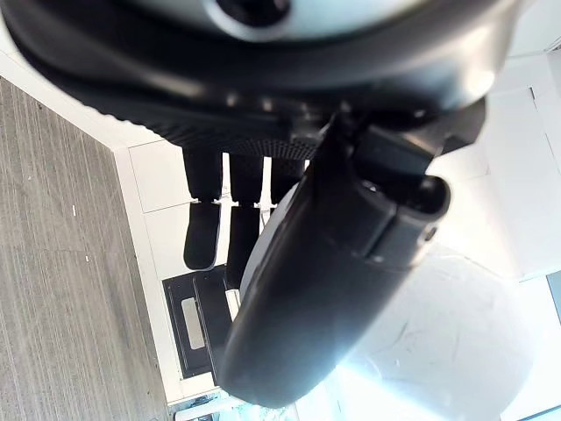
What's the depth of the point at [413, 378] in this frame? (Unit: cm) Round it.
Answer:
about 10 centimetres
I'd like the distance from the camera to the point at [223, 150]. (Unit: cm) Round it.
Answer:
about 9 centimetres
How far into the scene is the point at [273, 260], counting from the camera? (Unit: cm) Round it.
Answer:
about 6 centimetres
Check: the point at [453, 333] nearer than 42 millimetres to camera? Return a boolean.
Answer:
false
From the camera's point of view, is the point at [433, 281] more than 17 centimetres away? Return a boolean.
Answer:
false
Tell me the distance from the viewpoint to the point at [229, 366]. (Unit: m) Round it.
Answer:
about 0.08 metres
